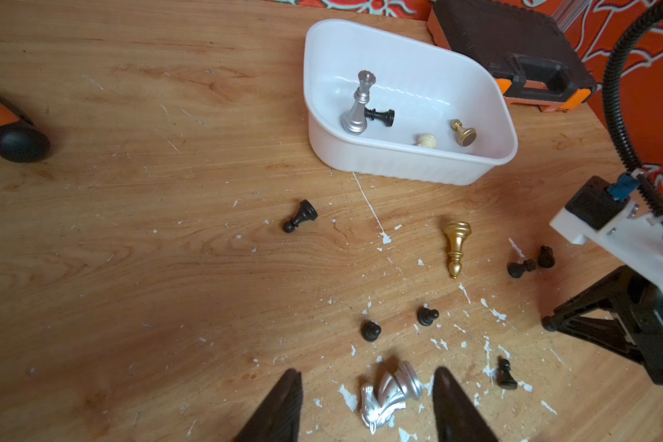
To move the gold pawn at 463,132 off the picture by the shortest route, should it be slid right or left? right
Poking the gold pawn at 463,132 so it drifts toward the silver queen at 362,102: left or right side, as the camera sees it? right
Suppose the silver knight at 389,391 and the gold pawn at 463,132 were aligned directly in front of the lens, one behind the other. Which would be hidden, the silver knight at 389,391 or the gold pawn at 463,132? the gold pawn
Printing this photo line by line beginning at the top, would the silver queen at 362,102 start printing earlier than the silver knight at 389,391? yes
